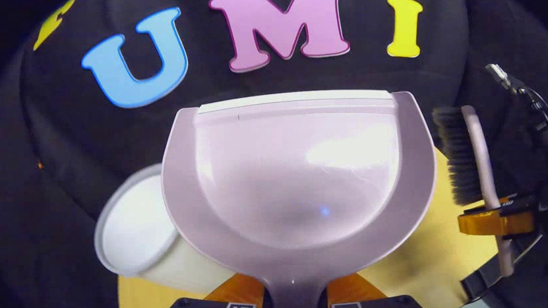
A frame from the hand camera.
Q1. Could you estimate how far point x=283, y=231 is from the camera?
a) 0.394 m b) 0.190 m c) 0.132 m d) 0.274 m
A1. c)

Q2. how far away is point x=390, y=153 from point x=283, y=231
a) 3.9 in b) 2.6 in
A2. a)

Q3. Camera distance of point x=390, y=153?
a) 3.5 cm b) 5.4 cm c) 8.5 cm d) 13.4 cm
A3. d)

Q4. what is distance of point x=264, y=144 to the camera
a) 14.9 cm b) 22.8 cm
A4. a)

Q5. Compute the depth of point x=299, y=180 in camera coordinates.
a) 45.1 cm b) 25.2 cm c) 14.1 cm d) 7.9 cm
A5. c)

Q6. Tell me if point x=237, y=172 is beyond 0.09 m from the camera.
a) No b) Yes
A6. b)

